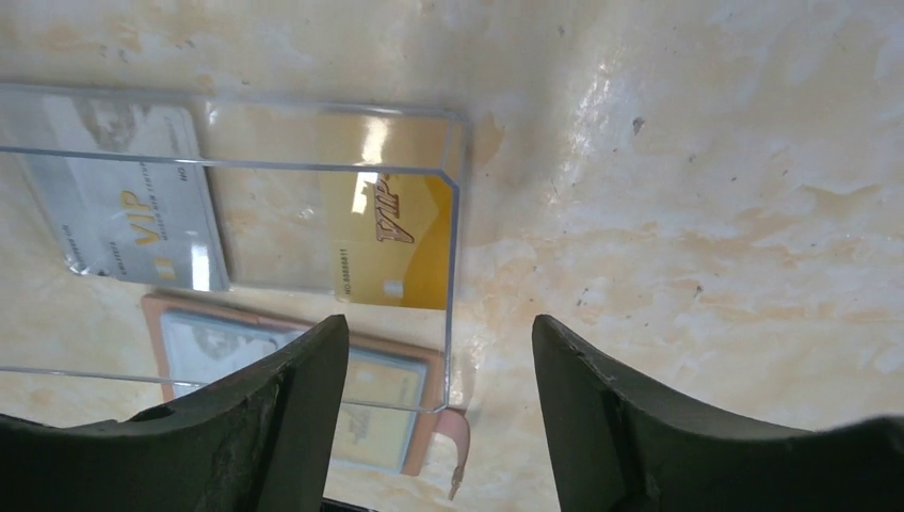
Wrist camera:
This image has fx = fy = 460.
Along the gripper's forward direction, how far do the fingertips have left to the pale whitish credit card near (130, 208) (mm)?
70 mm more.

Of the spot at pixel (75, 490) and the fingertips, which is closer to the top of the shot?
The fingertips are nearer the top of the shot than the spot at pixel (75, 490).

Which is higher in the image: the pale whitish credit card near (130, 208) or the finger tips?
In the image, the pale whitish credit card near (130, 208) appears higher than the finger tips.

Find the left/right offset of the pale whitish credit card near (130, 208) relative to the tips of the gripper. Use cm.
Around 14.1 cm left.

